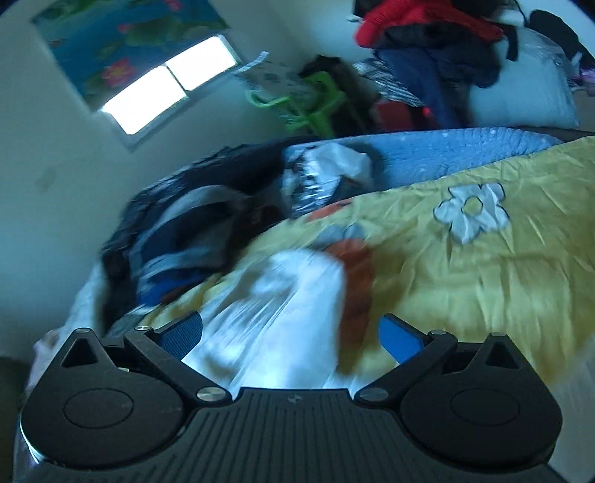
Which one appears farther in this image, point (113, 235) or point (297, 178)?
point (113, 235)

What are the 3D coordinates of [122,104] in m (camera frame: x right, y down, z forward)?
(-1.151, -0.981, 1.422)

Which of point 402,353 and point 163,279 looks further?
point 163,279

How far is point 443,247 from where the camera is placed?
0.274 m

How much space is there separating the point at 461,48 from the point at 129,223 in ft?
4.389

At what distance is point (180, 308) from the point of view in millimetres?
432

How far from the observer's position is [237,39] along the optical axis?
1722mm

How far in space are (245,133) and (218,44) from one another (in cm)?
82.1

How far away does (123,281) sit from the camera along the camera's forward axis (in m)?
0.697

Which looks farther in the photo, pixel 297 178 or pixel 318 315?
pixel 297 178

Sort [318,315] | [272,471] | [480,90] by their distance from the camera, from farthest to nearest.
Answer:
[480,90] → [318,315] → [272,471]

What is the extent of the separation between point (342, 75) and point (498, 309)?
7.045 feet

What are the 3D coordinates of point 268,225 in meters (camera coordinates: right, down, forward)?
(-0.047, -0.046, 0.541)

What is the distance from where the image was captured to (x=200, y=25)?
151.3 cm

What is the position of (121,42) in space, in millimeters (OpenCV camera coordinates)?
(-1190, -1443, 1231)

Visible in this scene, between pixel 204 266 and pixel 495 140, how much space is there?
524mm

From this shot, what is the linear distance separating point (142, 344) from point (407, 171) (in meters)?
0.478

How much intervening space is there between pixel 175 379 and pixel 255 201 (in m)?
0.560

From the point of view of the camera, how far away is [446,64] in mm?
775

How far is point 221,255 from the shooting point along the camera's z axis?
0.475 meters

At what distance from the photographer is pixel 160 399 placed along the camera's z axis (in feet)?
0.163

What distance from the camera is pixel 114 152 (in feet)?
4.795

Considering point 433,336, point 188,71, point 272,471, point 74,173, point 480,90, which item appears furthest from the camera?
point 188,71
